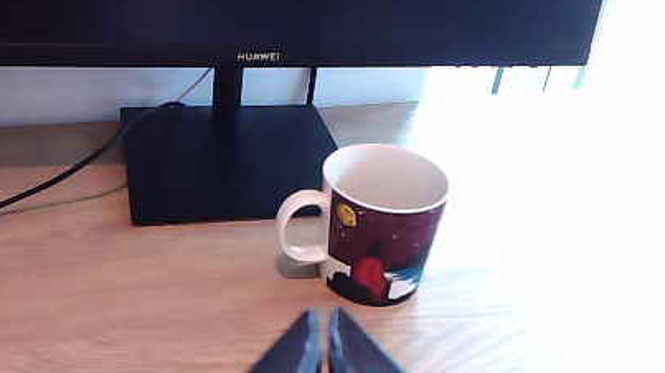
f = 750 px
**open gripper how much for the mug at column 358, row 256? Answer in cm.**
Approx. 9.1 centimeters

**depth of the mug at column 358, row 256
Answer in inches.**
Approx. 18.1 inches

